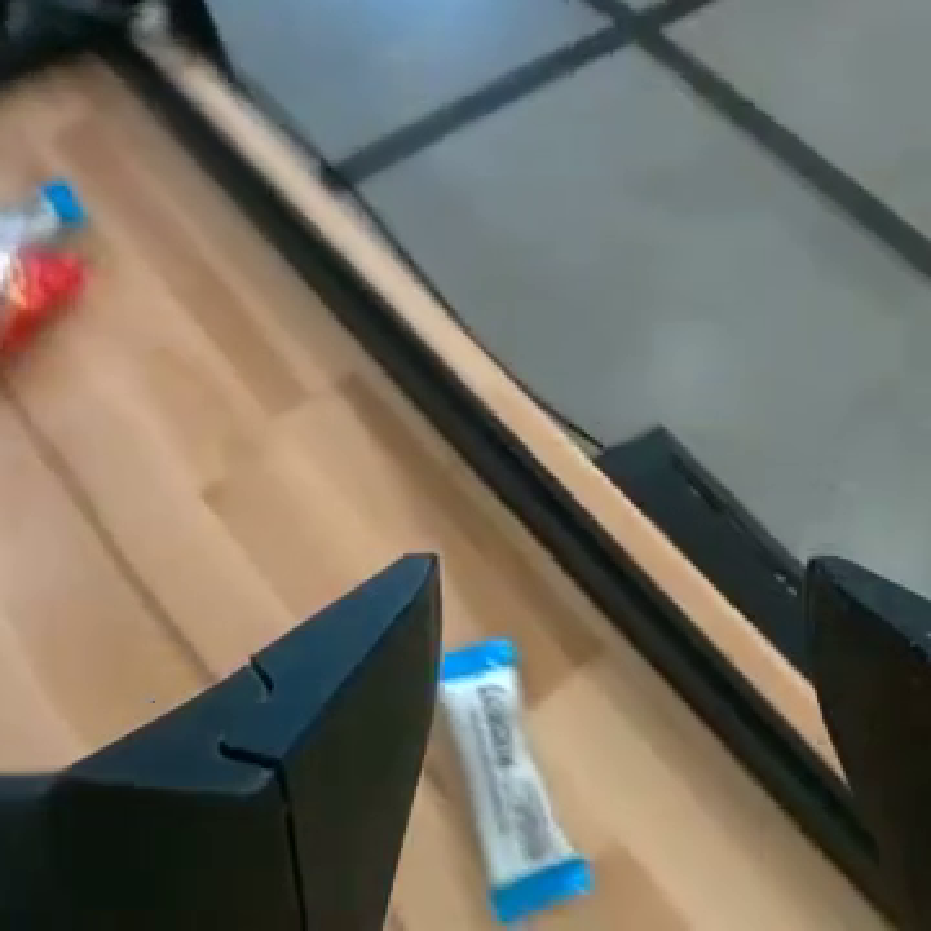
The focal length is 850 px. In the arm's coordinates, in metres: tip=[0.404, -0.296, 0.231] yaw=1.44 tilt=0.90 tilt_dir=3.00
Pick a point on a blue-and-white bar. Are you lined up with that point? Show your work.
Blue-and-white bar: at (513, 813)
Where the gripper would land if lowered straight down: (585, 835)
Gap right in the picture ≈ -0.026 m
Gap up in the picture ≈ 0.005 m
Picture right, in the arm's axes = (cos(yaw), sin(yaw)) = (cos(1.44), sin(1.44)) = (0.130, 0.991)
Picture up, in the arm's axes = (-sin(yaw), cos(yaw)) = (-0.991, 0.130)
Move = gap right × picture right + gap up × picture up = -0.026 × (0.130, 0.991) + 0.005 × (-0.991, 0.130) = (-0.008, -0.025) m
Target = tip + move = (0.404, -0.296) + (-0.008, -0.025) = (0.396, -0.321) m
Length of the move = √((-0.008)² + (-0.025)²) = 0.026 m
Lined up (within 0.02 m)? 0.026 ≥ 0.02, so no
